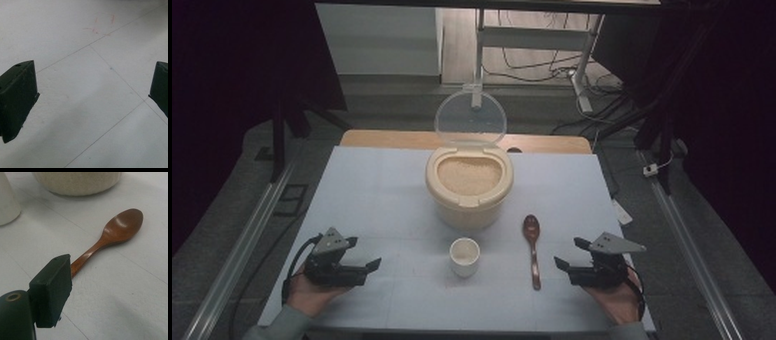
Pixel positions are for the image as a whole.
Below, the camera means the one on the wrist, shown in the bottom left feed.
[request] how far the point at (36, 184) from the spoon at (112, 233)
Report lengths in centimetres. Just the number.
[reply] 20.8
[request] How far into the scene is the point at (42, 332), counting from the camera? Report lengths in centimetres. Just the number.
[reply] 14.3
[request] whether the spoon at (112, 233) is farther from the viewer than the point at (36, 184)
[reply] nope
